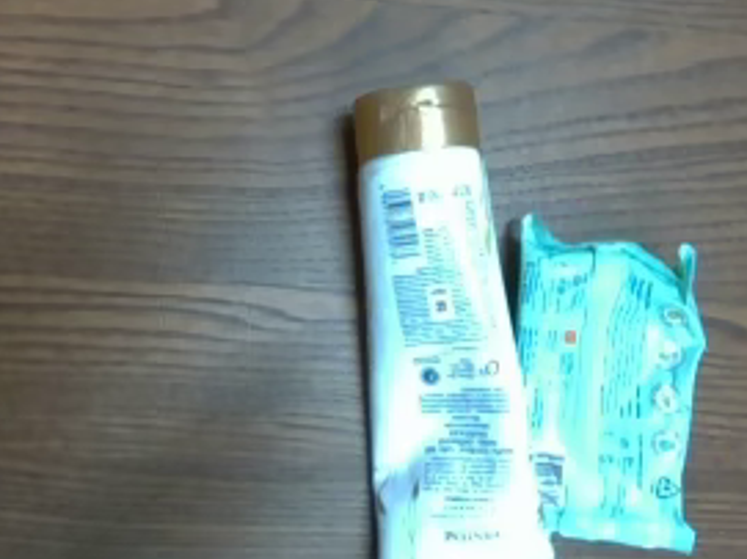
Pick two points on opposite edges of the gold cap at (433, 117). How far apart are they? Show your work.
Actual size ≈ 4.6 cm
Edges: (356, 129), (476, 112)
Size in pixels = sqrt((476 - 356)^2 + (129 - 112)^2) = 121 px
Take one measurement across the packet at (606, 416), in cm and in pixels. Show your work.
Actual size ≈ 11.9 cm
Edges: (601, 540), (615, 243)
Size in pixels = sqrt((615 - 601)^2 + (540 - 243)^2) = 297 px
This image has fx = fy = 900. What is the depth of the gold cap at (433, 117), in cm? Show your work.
Distance from the camera = focal length * actual size / size in pixels = 900 * 4.6 / 121 = 34.2 cm
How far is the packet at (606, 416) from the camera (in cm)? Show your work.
Distance from the camera = focal length * actual size / size in pixels = 900 * 11.9 / 297 = 36.1 cm
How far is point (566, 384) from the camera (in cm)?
35.4
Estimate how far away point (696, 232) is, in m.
0.39
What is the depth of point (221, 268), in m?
0.36
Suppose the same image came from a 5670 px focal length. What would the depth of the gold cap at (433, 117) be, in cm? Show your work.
Distance from the camera = focal length * actual size / size in pixels = 5670 * 4.6 / 121 = 215.6 cm
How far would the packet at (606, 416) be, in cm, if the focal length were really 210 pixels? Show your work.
Distance from the camera = focal length * actual size / size in pixels = 210 * 11.9 / 297 = 8.4 cm
